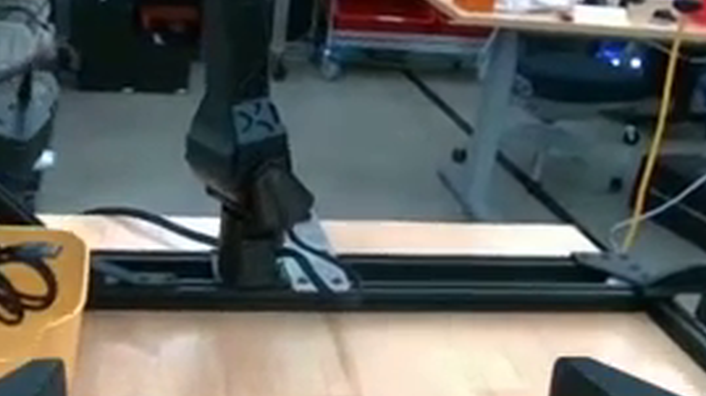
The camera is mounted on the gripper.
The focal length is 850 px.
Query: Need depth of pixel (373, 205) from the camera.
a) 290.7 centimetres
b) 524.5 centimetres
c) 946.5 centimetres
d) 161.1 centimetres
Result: a) 290.7 centimetres
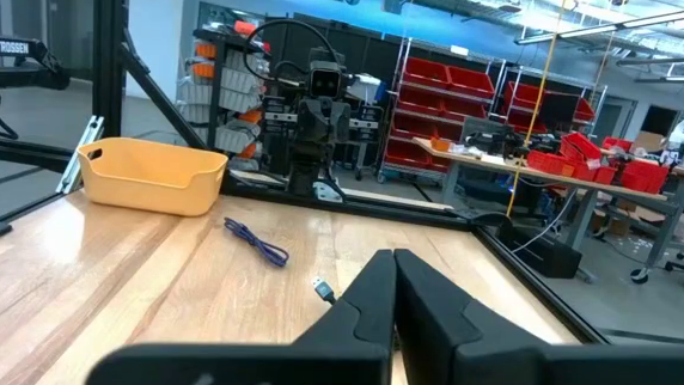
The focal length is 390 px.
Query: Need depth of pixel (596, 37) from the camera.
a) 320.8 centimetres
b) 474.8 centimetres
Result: b) 474.8 centimetres
